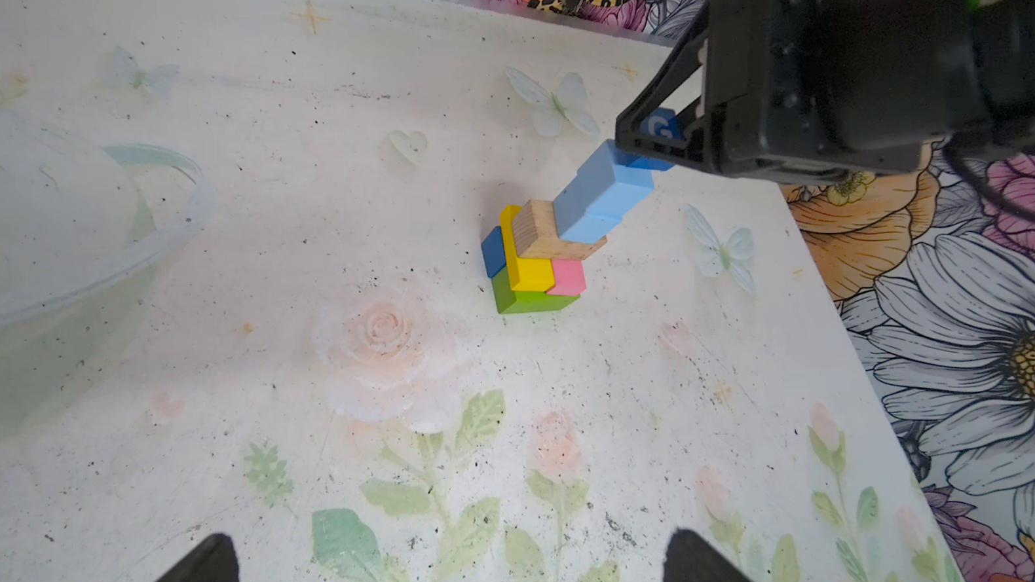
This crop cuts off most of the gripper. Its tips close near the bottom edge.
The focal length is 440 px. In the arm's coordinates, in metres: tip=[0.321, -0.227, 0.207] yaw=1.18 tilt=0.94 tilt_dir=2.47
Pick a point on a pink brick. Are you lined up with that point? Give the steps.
Pink brick: at (568, 270)
Spot straight below the gripper: (330, 537)
Error right in the image: about 0.151 m
Error up in the image: about 0.170 m
Image right, in the arm's axes = (cos(yaw), sin(yaw)) = (cos(1.18), sin(1.18)) = (0.381, 0.925)
Image up, in the arm's axes = (-sin(yaw), cos(yaw)) = (-0.925, 0.381)
Move = error right * image right + error up * image up = 0.151 * (0.381, 0.925) + 0.170 * (-0.925, 0.381) = (-0.100, 0.204) m
New position = tip + move = (0.321, -0.227) + (-0.100, 0.204) = (0.221, -0.023) m
Length of the move = sqrt((-0.100)^2 + 0.204^2) = 0.227 m
Lined up (within 0.02 m)? 0.227 >= 0.02, so no
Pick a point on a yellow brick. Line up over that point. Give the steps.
Yellow brick: at (528, 270)
Spot straight below the gripper: (330, 537)
Error right in the image: about 0.116 m
Error up in the image: about 0.164 m
Image right, in the arm's axes = (cos(yaw), sin(yaw)) = (cos(1.18), sin(1.18)) = (0.381, 0.925)
Image up, in the arm's axes = (-sin(yaw), cos(yaw)) = (-0.925, 0.381)
Move = error right * image right + error up * image up = 0.116 * (0.381, 0.925) + 0.164 * (-0.925, 0.381) = (-0.108, 0.170) m
New position = tip + move = (0.321, -0.227) + (-0.108, 0.170) = (0.213, -0.057) m
Length of the move = sqrt((-0.108)^2 + 0.170^2) = 0.201 m
Already lined up (within 0.02 m)? 0.201 >= 0.02, so no
